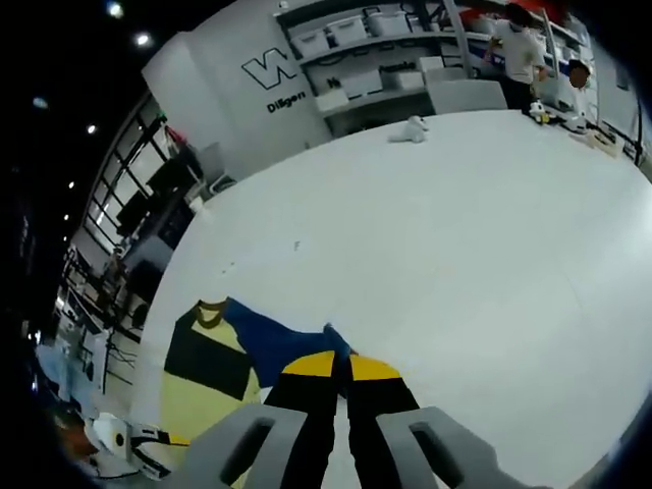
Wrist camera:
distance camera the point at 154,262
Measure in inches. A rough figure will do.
71 in
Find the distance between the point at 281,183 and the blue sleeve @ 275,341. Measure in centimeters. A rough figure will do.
57 cm
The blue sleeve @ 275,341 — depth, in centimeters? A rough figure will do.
33 cm
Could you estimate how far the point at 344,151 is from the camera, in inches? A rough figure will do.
28 in
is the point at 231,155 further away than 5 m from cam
nope
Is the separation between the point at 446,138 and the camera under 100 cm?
yep
